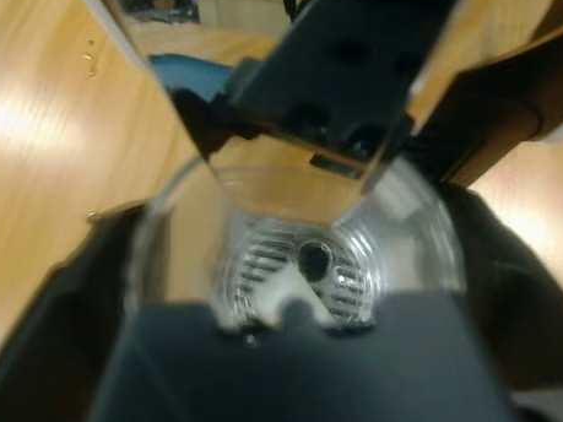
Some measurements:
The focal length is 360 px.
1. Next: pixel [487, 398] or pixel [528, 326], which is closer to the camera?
pixel [487, 398]
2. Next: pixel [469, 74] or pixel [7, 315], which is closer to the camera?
pixel [469, 74]
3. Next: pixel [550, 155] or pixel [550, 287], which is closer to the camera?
pixel [550, 287]
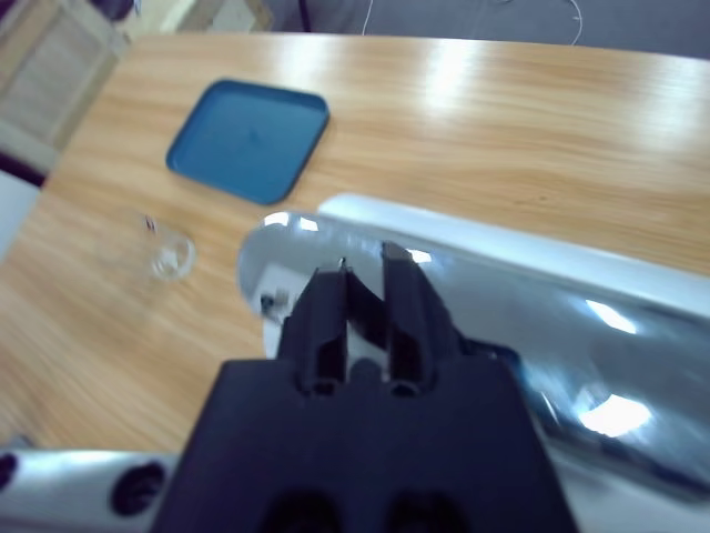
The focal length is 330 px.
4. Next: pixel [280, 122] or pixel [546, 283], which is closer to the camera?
pixel [546, 283]
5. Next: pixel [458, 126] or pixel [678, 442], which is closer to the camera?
pixel [678, 442]
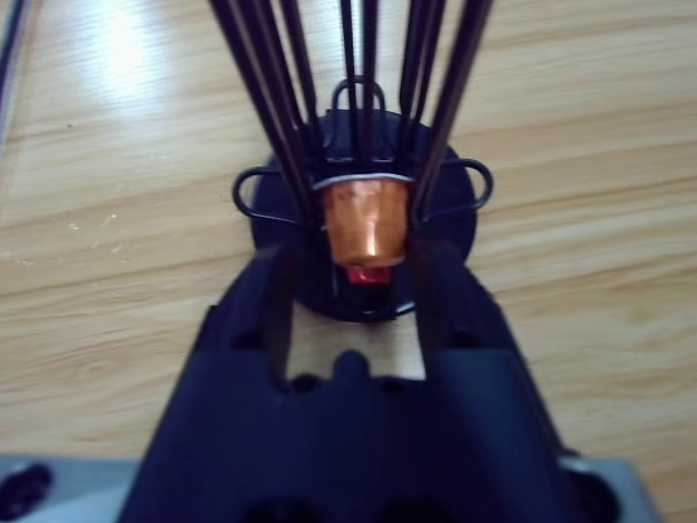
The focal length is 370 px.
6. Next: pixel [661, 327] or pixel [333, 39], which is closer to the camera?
pixel [661, 327]
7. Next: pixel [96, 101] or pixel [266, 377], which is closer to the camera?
pixel [266, 377]
